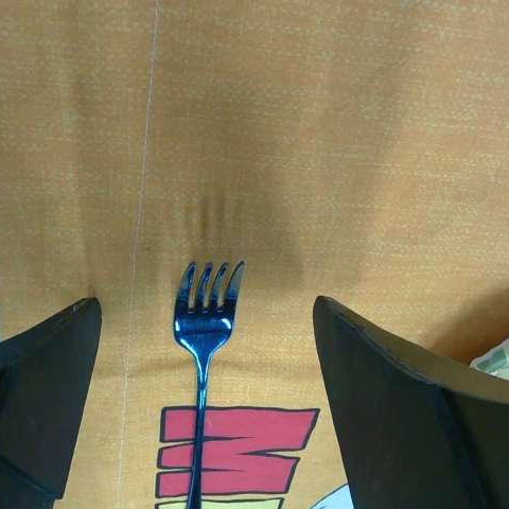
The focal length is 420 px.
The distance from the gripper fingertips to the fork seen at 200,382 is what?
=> 2in.
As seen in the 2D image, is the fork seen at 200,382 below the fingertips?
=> Yes.
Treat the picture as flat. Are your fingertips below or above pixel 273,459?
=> Above.
